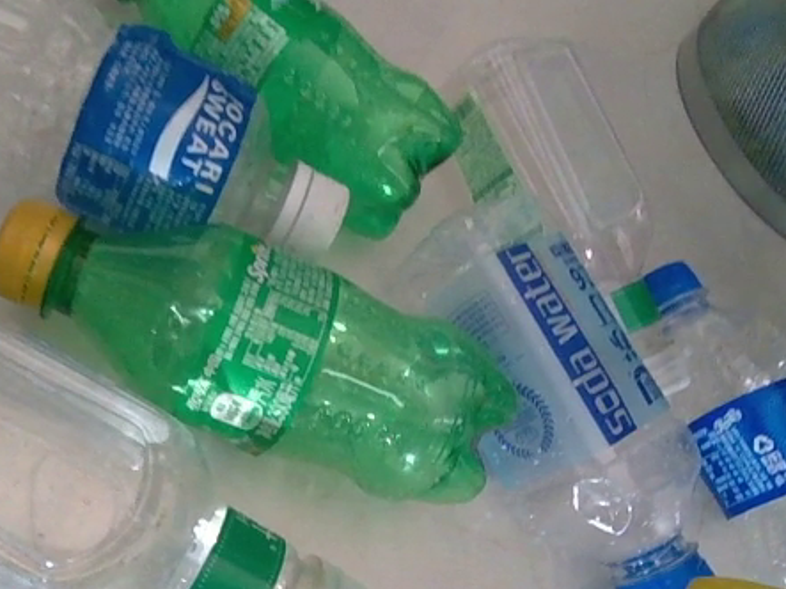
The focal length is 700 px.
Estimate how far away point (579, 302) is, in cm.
24.6
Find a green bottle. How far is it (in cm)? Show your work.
Pixel: (249, 341)
Endpoints: (0, 232), (472, 442)
Size in pixels = √((472 - 0)² + (442 - 232)²) = 517 px
Real size ≈ 14.8 cm
Distance from the camera = focal length × real size / size in pixels = 700 × 14.8 / 517 = 20.0 cm
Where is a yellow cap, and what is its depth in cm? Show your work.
Pixel: (36, 229)
Endpoints: (6, 297), (47, 204)
Size in pixels = √((47 - 6)² + (297 - 204)²) = 102 px
Real size ≈ 2.8 cm
Distance from the camera = focal length × real size / size in pixels = 700 × 2.8 / 102 = 19.2 cm
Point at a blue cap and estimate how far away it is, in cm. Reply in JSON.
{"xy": [671, 282], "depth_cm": 31.0}
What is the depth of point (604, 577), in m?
0.274
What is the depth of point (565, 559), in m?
0.270
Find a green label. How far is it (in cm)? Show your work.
Pixel: (236, 579)
Endpoints: (209, 555), (273, 585)
Size in pixels = √((273 - 209)² + (585 - 555)²) = 71 px
Real size ≈ 1.8 cm
Distance from the camera = focal length × real size / size in pixels = 700 × 1.8 / 71 = 17.7 cm
